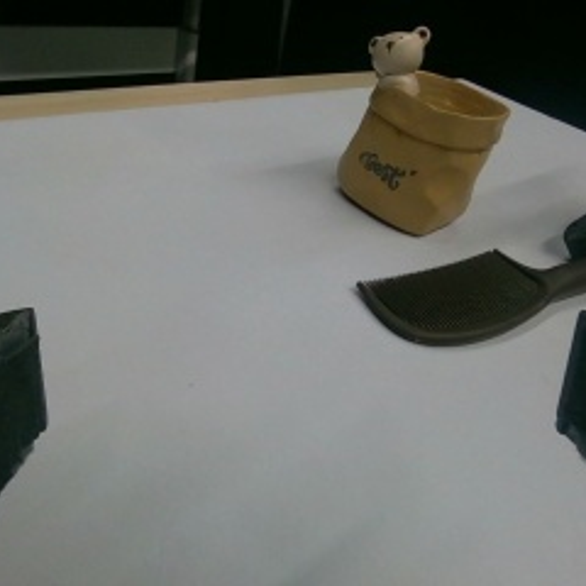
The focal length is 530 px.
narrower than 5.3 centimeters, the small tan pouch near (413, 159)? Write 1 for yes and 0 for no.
0
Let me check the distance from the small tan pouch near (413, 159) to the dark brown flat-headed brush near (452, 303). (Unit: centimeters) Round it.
About 9 centimeters
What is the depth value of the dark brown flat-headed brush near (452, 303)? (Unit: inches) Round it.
About 11 inches
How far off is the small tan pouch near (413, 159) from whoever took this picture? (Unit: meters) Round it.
About 0.30 meters
